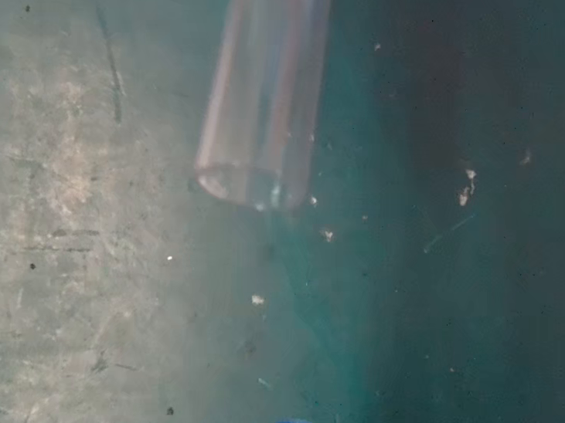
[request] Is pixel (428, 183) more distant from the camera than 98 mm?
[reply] yes
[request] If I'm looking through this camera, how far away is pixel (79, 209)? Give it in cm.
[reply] approximately 17.9 cm
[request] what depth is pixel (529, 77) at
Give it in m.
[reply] approximately 0.194 m
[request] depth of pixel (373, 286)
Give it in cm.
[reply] approximately 17.5 cm
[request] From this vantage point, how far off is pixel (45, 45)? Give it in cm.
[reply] approximately 19.2 cm
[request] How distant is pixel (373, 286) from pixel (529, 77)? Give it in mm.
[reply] approximately 94 mm
